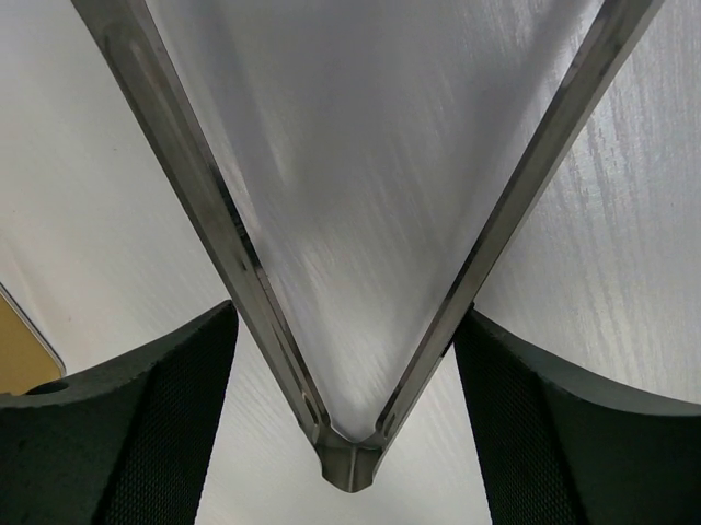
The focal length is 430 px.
> Which is farther out, the surface at (x=24, y=65) or the surface at (x=609, y=23)?
(1) the surface at (x=609, y=23)
(2) the surface at (x=24, y=65)
(2) the surface at (x=24, y=65)
> Which is nearest the camera out of the surface at (x=162, y=359) and the surface at (x=80, y=66)?
(1) the surface at (x=80, y=66)
(2) the surface at (x=162, y=359)
(2) the surface at (x=162, y=359)
> The surface at (x=542, y=243) or the surface at (x=665, y=160): which one is nearer the camera?
(1) the surface at (x=665, y=160)
(2) the surface at (x=542, y=243)
(1) the surface at (x=665, y=160)
> please estimate depth for the surface at (x=543, y=216)
(1) 12.3 centimeters
(2) 3.8 centimeters
(3) 6.8 centimeters
(1) 12.3 centimeters
